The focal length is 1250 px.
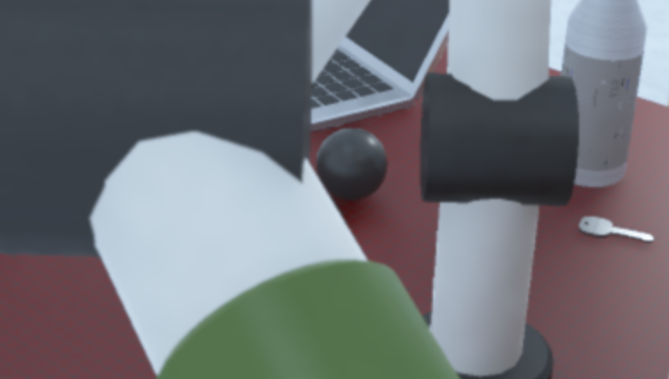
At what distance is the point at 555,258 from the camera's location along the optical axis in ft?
3.043

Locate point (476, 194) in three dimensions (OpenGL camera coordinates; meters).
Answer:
(0.077, -0.003, -0.684)

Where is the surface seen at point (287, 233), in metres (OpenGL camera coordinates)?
(-0.010, -0.010, -0.280)

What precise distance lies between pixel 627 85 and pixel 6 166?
75.4 centimetres

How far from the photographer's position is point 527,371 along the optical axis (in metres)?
0.756

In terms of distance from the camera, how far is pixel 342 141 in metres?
0.963

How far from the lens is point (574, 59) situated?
97.8 centimetres

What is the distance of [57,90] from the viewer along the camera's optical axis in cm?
29.2

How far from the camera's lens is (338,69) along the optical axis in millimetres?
1174

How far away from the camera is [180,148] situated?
0.952ft

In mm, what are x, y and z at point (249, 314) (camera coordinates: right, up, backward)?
(-18, -26, -264)

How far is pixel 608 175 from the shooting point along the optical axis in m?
1.017

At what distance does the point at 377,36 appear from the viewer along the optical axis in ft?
3.890
